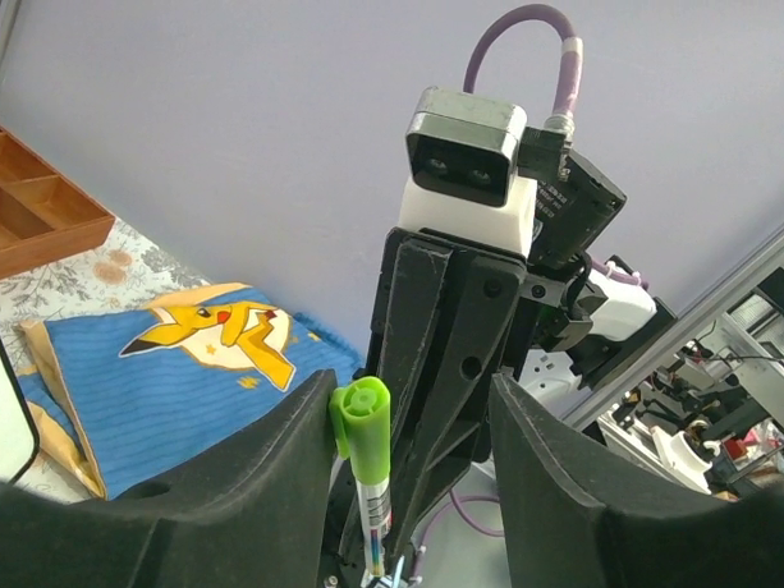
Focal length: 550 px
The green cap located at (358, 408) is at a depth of 13 cm.
